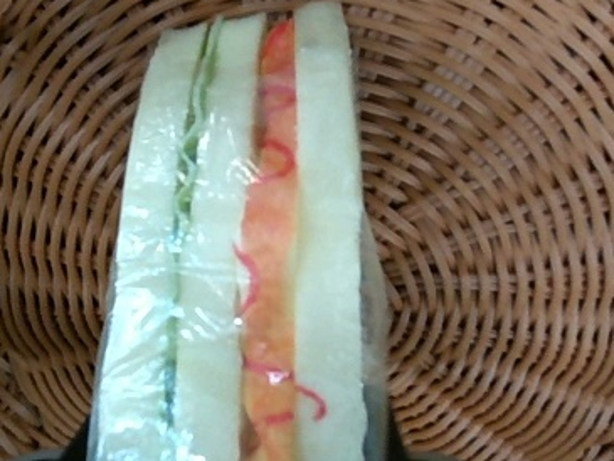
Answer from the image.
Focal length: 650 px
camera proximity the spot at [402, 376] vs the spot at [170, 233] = The spot at [170, 233]
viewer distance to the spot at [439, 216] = 19 centimetres
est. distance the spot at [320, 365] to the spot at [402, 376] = 10 centimetres
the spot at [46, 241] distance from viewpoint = 20 centimetres
